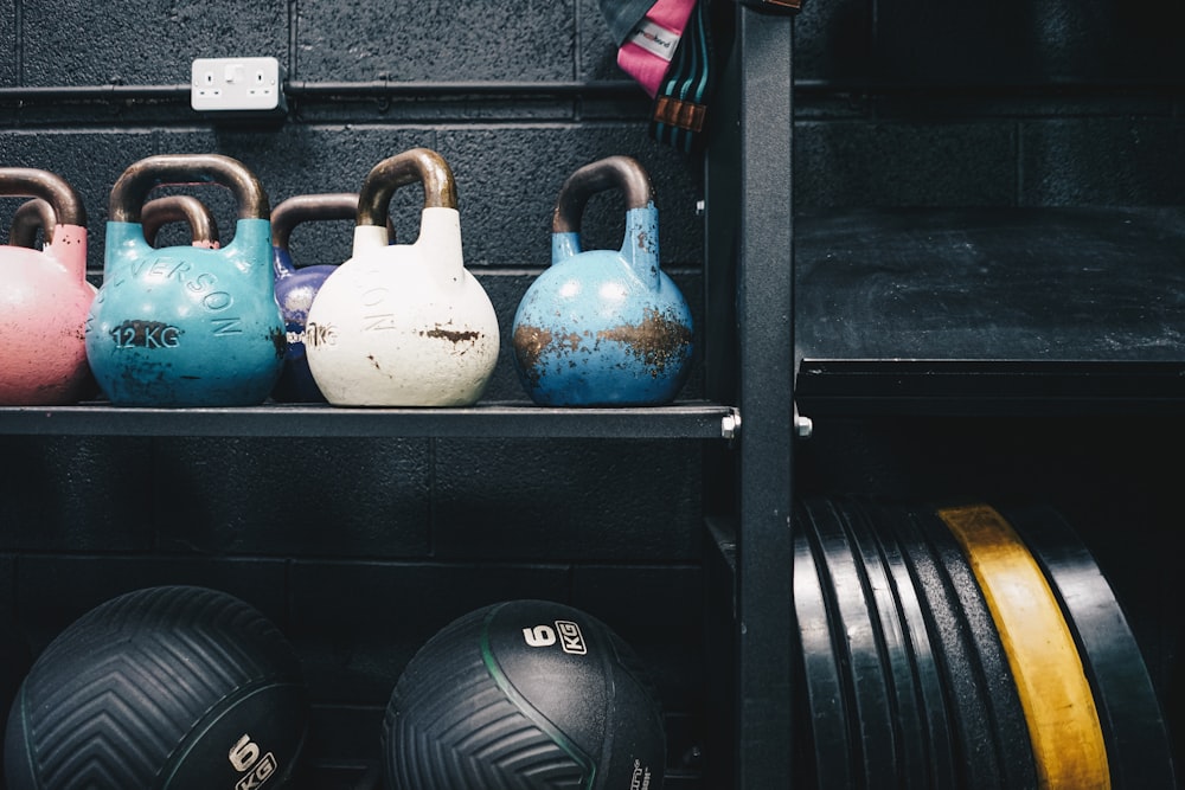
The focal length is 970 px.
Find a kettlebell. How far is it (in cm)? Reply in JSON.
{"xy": [404, 302], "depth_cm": 107.0}
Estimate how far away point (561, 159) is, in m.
1.527
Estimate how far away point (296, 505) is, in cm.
155.1
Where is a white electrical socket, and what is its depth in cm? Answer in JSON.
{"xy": [237, 85], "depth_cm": 150.9}
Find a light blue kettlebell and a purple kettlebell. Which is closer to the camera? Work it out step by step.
Light blue kettlebell: at (186, 299), depth: about 106.7 cm
Purple kettlebell: at (302, 284), depth: about 127.4 cm
Compare the depths: 106.7 < 127.4
Answer: light blue kettlebell
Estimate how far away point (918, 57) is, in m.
1.481
